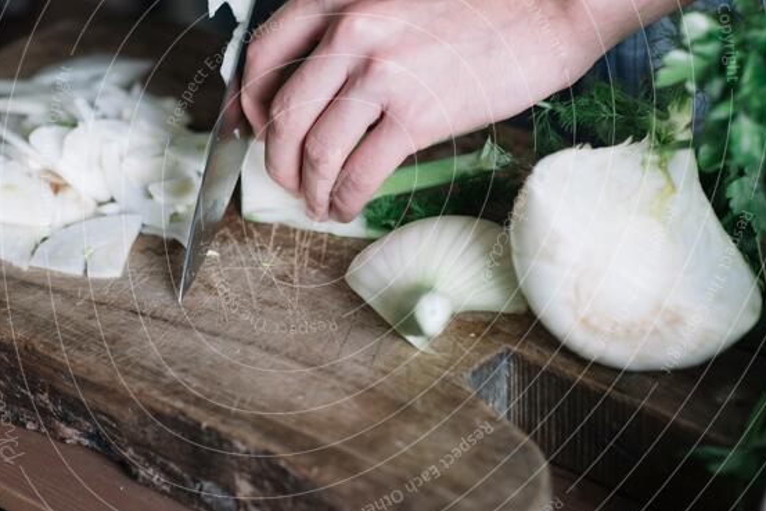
The breadth of the fennel bulb at (629, 258) is about 11 cm.
